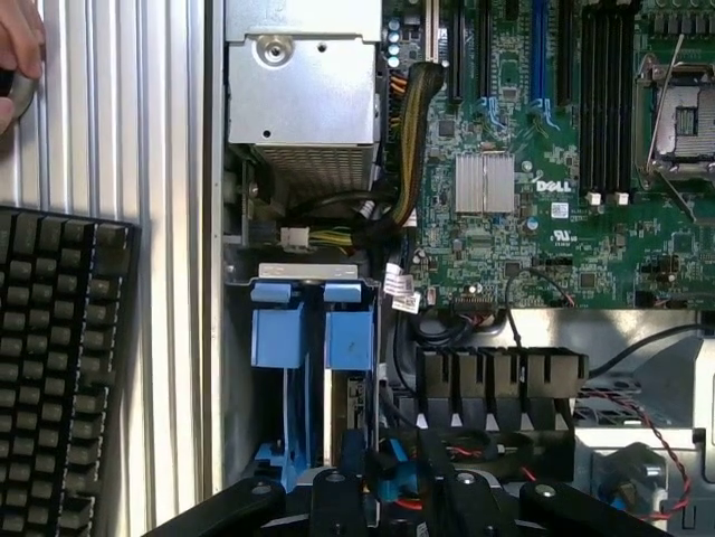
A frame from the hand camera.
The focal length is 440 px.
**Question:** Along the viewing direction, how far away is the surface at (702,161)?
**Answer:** About 326mm

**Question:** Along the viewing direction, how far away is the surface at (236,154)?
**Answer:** About 199mm

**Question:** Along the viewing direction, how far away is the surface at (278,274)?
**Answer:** About 195mm

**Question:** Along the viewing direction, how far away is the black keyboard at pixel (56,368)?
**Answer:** About 317mm

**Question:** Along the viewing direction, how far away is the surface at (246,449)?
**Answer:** About 225mm

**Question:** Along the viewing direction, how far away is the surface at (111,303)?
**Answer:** About 321mm

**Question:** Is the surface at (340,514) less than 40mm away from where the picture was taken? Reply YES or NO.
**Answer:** NO

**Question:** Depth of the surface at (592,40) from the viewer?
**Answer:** About 324mm

